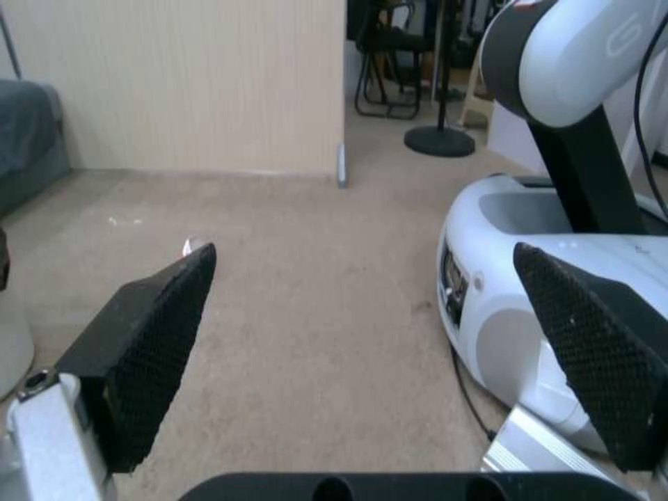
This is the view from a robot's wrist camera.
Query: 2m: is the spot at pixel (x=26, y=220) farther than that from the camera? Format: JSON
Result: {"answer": false}
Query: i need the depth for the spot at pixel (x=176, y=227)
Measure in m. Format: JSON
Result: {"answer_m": 1.170}
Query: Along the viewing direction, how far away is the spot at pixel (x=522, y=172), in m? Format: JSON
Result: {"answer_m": 1.605}
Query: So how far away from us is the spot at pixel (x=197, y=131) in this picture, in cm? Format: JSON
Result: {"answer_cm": 154.3}
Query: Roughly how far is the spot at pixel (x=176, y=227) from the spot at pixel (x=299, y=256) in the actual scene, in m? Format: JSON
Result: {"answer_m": 0.466}
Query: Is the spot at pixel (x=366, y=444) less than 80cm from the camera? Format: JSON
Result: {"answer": true}
